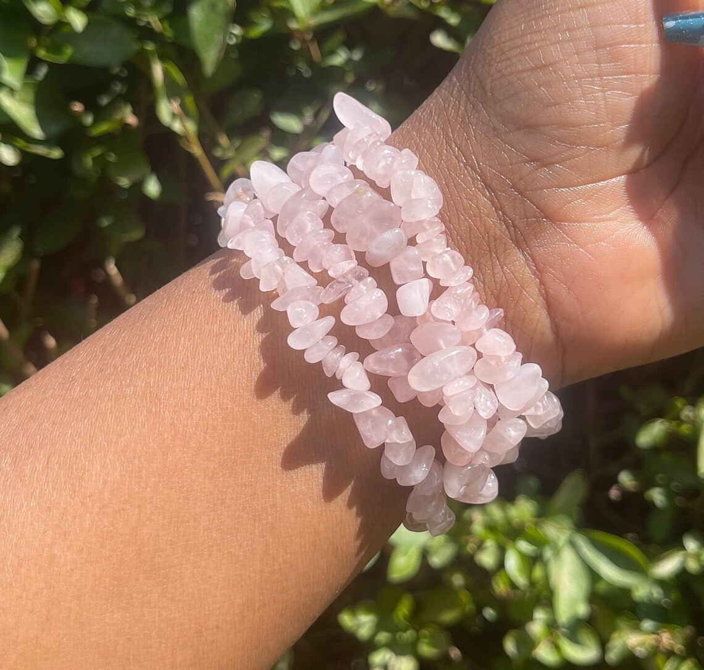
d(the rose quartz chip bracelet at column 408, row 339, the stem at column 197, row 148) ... 74 mm
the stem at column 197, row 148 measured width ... 3 mm
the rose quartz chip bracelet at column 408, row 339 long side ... 69 mm
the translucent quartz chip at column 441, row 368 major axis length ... 12 mm
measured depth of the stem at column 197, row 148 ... 219 mm
